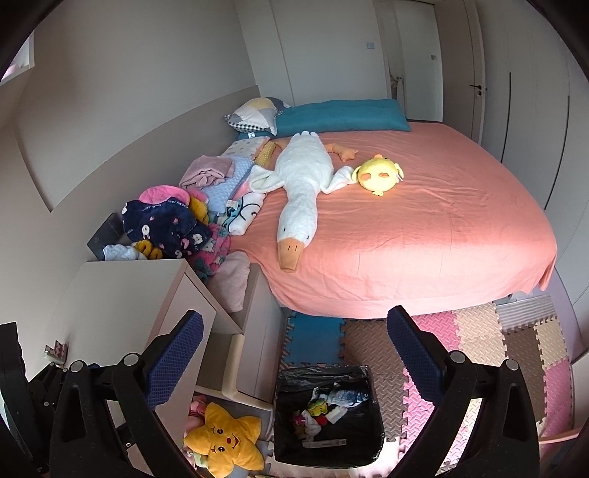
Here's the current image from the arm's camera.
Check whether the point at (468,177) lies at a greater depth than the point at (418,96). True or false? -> false
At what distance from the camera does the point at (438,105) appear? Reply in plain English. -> Somewhere near 2.796 metres.
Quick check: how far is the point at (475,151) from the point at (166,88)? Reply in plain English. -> ~1.961 metres
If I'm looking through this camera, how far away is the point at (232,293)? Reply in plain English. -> 0.686 metres.
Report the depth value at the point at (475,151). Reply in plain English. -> 1.081 metres or so.
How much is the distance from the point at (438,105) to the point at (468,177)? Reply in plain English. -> approx 3.294 metres
